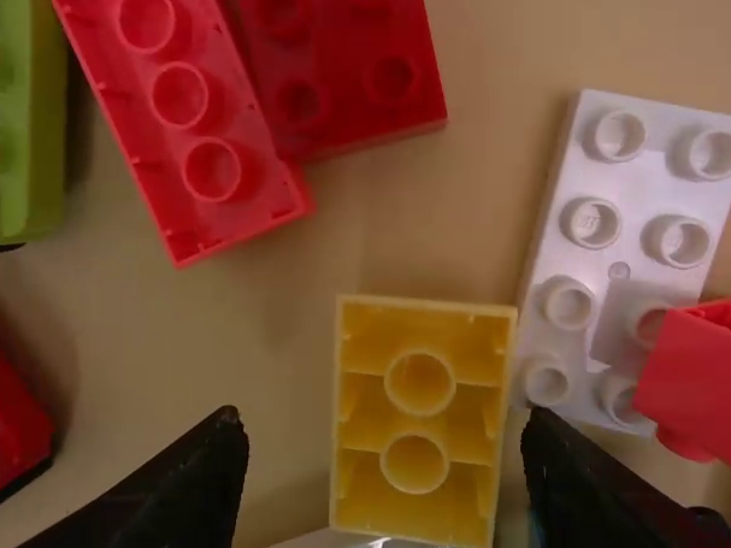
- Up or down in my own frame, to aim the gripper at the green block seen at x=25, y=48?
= up
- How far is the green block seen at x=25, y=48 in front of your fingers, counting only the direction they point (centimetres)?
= 3.0
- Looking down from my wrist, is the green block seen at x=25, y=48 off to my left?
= Yes
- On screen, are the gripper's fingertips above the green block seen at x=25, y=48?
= No
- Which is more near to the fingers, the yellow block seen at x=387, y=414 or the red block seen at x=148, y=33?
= yellow block
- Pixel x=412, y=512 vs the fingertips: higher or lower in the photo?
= Lower
